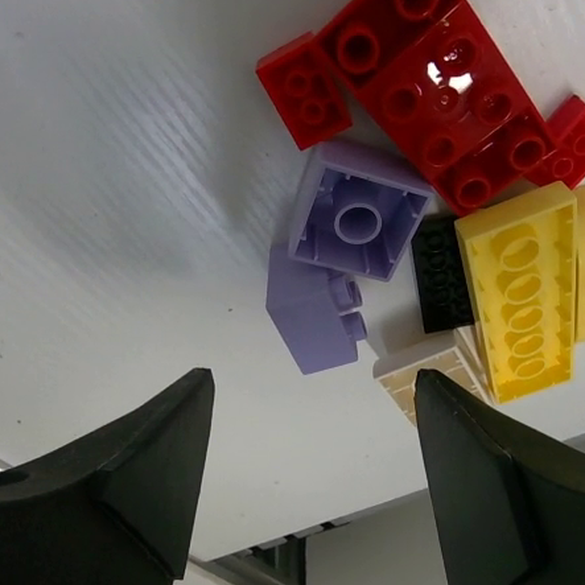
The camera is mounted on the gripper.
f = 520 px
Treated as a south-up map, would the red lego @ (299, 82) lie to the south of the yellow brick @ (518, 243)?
yes
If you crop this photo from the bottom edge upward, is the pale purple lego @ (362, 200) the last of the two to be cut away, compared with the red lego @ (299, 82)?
no
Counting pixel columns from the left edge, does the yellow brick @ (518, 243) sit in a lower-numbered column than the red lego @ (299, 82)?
no
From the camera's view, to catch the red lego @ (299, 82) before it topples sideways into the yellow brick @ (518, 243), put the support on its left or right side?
right
